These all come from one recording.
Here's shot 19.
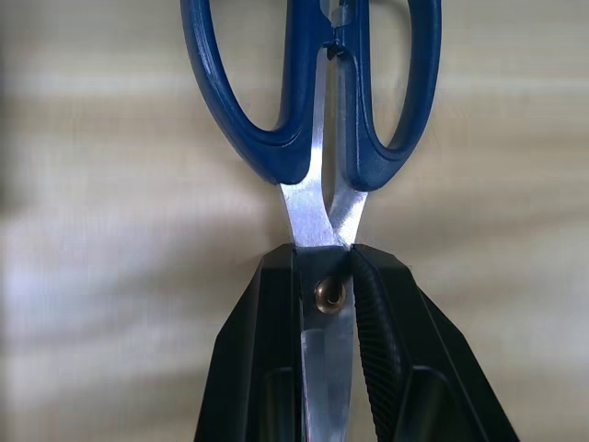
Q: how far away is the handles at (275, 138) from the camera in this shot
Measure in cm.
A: approximately 9.1 cm
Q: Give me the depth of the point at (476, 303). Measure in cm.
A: approximately 11.4 cm
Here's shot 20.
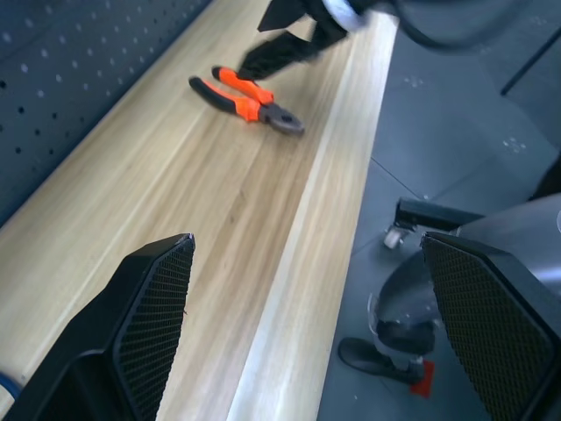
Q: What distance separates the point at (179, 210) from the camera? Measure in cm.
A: approximately 29.6 cm
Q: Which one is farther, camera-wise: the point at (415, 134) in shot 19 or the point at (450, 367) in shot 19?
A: the point at (415, 134) in shot 19
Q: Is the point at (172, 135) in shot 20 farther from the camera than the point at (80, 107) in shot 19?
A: yes
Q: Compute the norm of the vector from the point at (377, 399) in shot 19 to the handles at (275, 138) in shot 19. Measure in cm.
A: approximately 6.3 cm
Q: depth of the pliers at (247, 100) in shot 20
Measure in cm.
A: approximately 36.8 cm
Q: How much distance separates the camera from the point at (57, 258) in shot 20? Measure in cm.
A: approximately 26.4 cm
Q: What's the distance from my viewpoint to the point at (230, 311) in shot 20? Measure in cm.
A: approximately 24.8 cm
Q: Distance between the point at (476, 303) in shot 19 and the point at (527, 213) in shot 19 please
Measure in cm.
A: approximately 3.7 cm
